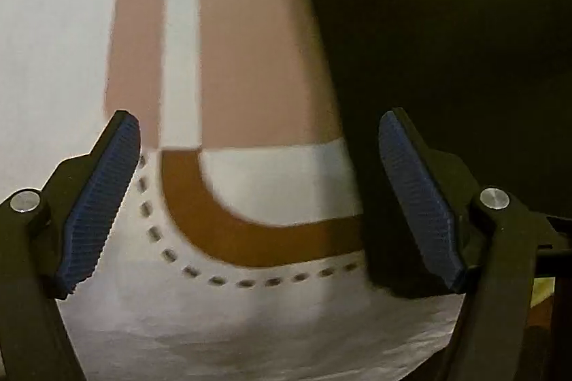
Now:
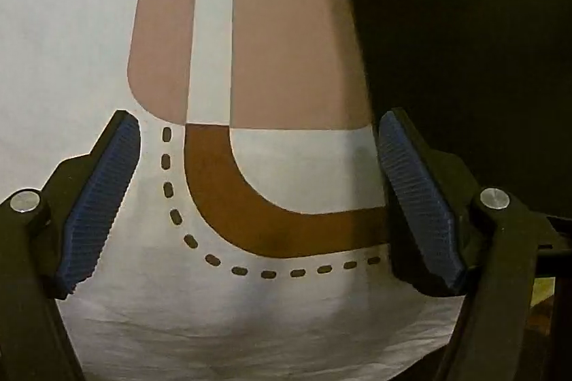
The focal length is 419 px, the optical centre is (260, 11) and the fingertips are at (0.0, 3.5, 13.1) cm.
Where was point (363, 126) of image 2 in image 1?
[333, 140]
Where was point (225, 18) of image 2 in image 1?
[193, 49]
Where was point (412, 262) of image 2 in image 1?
[402, 266]
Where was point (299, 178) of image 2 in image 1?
[270, 193]
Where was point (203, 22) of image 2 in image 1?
[172, 54]
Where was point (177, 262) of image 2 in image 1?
[158, 274]
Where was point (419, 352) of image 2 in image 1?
[420, 354]
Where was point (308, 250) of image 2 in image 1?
[283, 259]
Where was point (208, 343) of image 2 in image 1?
[197, 351]
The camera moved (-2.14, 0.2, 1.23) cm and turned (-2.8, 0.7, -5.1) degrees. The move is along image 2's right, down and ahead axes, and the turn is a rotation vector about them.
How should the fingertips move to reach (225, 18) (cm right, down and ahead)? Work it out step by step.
Same point in image 1: (193, 49)
Lens distortion: small
With the camera's turn undone = (193, 49) rotated by (2.8, -0.7, 5.1) degrees = (186, 22)
Parallax in x = 186 - 225 = -39 px
Pixels from centre = 186 - 260 = -74 px
Depth = (focal length × move right - pixels from centre × move ahead) / parallax = (419 × (-2.14) - (-74) × 1.23) / (-39) = (-896.66 - (-91.02)) / (-39) = -805.64 / (-39) = 20.7 cm
Right of the camera = (x - centre x) × depth / focal length = (225 - 260) × 20.7 / 419 = -1.7 cm
Down from the camera = (y - centre y) × depth / focal length = (18 - 11) × 20.7 / 419 = 0.3 cm
From the fingertips = (right, down, depth) - fingertips = (-1.7, 0.3, 20.7) - (0.0, 3.5, 13.1) = (-1.7, -3.2, 7.6) cm
Between the fingers? no
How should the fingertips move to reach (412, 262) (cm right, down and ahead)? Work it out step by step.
Same point in image 1: (402, 266)
Lens distortion: too large to triangulate
Estimated depth ≈ 15.3 cm
Right of the camera ≈ 6.8 cm
Down from the camera ≈ 11.2 cm
From the fingertips = (right, down, depth) - fingertips = (6.8, 11.2, 15.3) - (0.0, 3.5, 13.1) = (6.8, 7.7, 2.2) cm
Between the fingers? no
